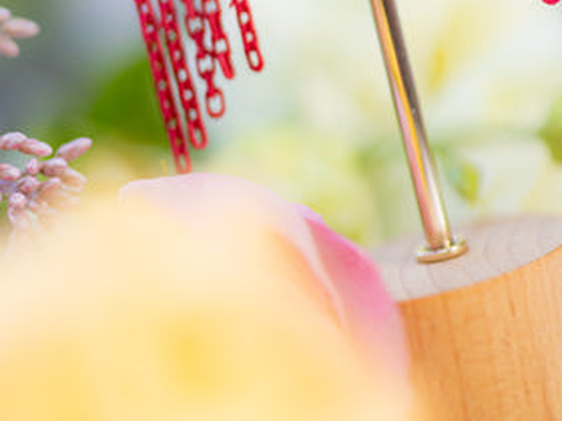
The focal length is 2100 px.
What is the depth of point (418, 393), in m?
0.280
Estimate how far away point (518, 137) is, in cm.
33.1
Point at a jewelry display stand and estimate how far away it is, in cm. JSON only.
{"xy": [474, 275], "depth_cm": 28.4}
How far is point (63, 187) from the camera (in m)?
0.254
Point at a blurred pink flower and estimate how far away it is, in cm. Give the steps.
Position in the image: (306, 241)
Edges: (135, 181), (406, 347)
Size in the image = sqrt((406 - 135)^2 + (347 - 181)^2) = 318 px
Actual size: about 3.9 cm
Depth = focal length * actual size / size in the image = 2100 * 3.9 / 318 = 25.8 cm
